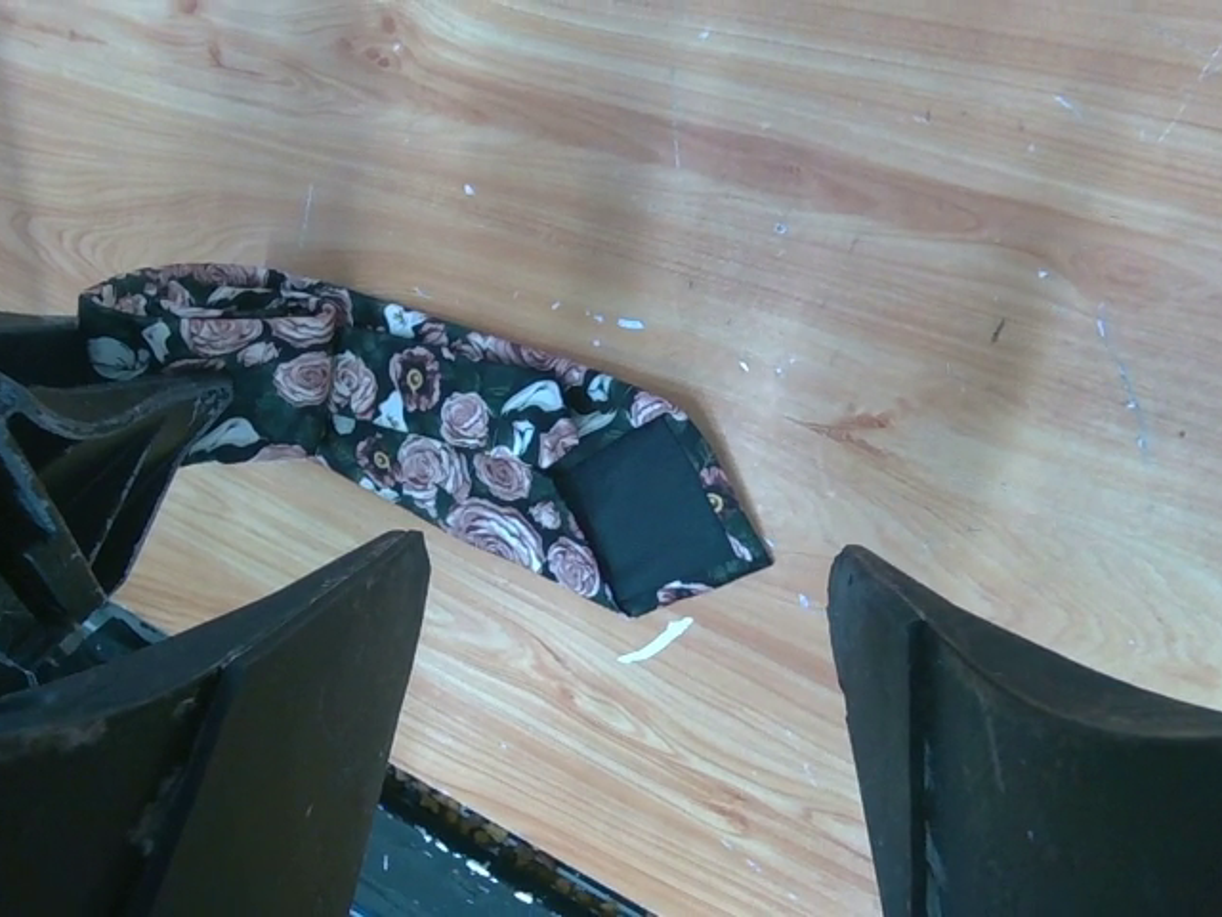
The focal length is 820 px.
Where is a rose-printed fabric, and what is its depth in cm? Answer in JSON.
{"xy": [451, 415], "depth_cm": 27.3}
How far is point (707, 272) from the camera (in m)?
0.24
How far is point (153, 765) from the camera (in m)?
0.07
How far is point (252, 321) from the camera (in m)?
0.26
